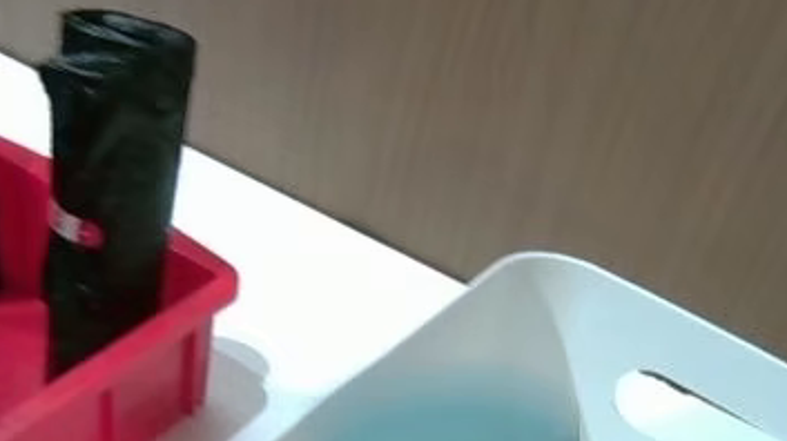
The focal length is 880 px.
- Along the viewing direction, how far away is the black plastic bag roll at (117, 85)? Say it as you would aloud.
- Thirty centimetres
